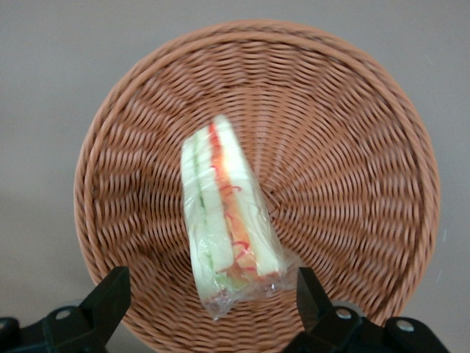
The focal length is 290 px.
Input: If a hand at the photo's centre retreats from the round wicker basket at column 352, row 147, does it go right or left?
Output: Left.
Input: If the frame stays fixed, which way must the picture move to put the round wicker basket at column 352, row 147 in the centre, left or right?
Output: Left.
